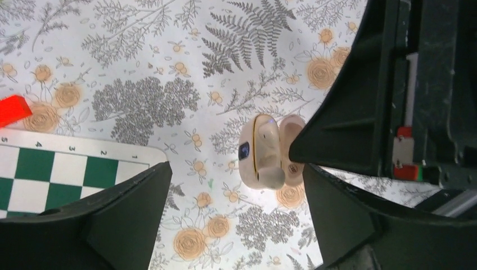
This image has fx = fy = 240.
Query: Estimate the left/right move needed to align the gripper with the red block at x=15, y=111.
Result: Left by 10.1 inches
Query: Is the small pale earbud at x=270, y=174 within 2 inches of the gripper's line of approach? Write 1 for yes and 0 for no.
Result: 1
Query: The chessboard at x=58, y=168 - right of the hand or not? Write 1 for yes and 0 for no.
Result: 0
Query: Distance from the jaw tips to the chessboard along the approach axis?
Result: 3.0 inches
